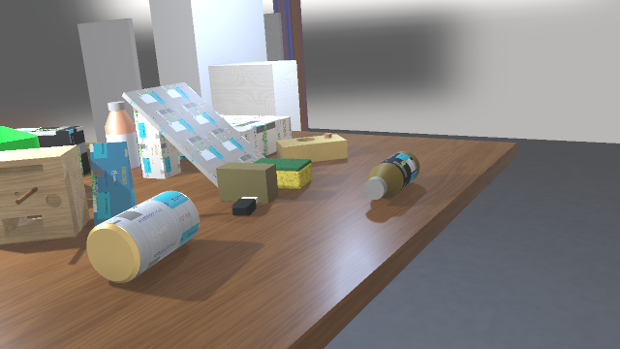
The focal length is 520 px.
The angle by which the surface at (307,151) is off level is 90°.
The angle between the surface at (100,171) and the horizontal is 74°.
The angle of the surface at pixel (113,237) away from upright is 0°.
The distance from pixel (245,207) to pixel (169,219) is 156 millimeters.
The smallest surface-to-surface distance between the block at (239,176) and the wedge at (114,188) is 122 millimeters.
